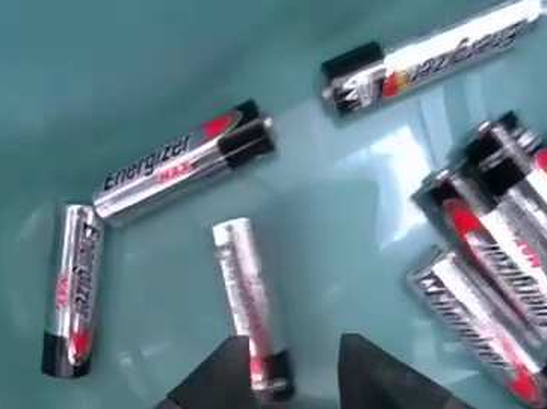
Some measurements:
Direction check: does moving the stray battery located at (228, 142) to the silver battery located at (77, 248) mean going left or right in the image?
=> left
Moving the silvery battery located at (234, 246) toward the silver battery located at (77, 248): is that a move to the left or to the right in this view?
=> left
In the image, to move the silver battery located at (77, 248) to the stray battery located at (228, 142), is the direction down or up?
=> up
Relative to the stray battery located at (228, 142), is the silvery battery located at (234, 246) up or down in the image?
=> down
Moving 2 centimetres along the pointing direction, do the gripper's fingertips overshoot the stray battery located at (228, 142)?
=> No.
